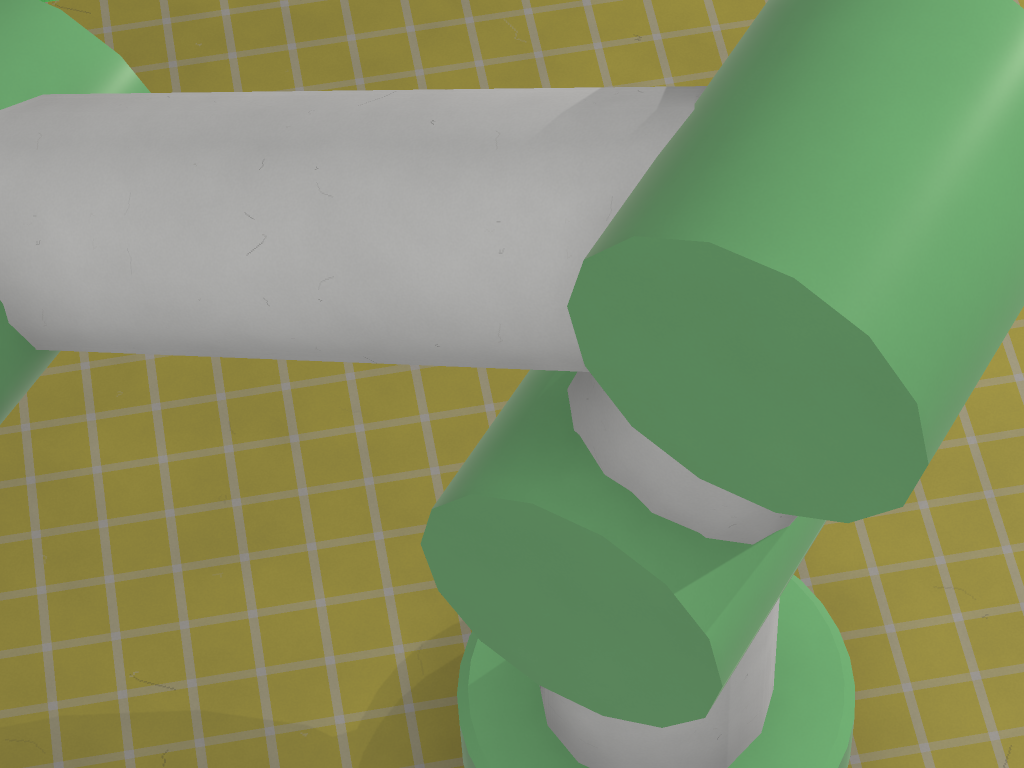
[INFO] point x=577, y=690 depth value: 1.002 m.
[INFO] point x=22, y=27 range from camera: 0.993 m.
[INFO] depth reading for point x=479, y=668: 1.104 m.
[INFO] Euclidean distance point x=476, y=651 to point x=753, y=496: 0.266 m.
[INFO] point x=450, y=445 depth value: 1.206 m.
